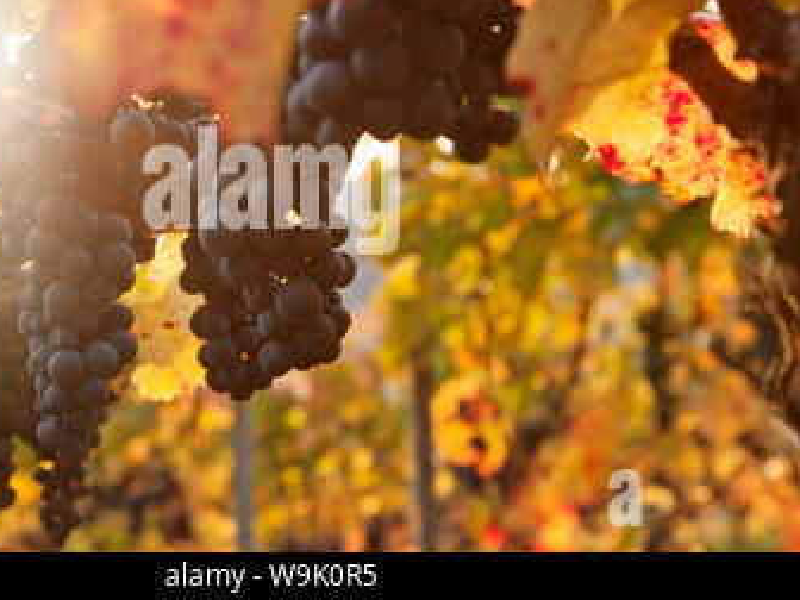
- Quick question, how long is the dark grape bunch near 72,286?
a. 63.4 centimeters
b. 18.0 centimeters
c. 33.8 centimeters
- b. 18.0 centimeters
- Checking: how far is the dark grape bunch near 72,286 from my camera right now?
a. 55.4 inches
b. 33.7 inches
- b. 33.7 inches
